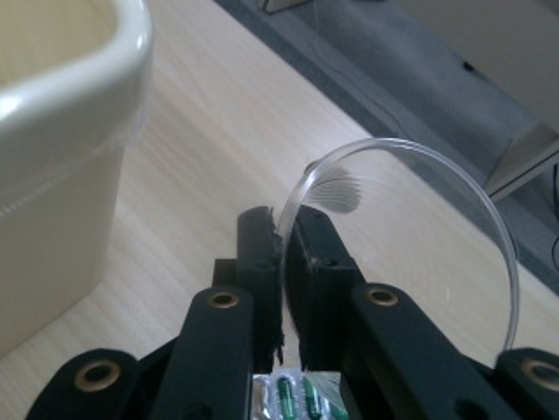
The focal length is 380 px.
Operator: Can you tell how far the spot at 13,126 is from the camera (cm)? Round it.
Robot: about 7 cm
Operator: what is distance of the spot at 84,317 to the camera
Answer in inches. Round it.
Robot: about 7 in
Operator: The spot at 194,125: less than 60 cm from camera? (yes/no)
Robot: yes
